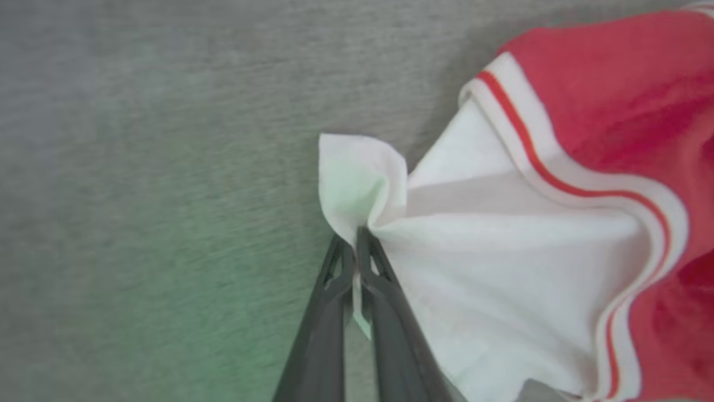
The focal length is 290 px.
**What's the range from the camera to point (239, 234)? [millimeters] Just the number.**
111

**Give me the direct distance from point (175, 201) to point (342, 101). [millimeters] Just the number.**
73

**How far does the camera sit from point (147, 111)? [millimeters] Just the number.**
100

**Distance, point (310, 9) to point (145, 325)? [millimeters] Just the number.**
135

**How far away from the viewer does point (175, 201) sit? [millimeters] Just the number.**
105

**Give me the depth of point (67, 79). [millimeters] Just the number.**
94

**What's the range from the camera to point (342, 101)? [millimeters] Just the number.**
112

